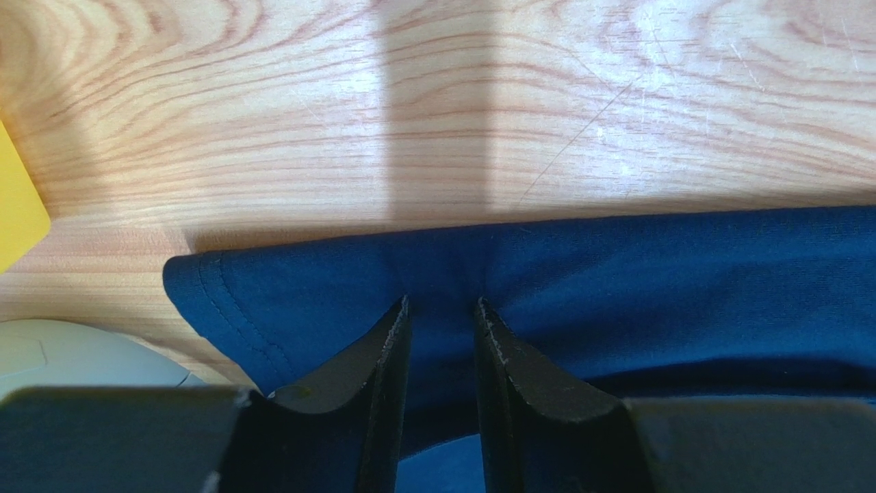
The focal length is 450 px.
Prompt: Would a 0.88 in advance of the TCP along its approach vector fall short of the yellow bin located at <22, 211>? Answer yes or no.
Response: No

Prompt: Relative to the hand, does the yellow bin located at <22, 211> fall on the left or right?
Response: Left

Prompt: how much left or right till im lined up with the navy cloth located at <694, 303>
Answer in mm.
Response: Right 78 mm

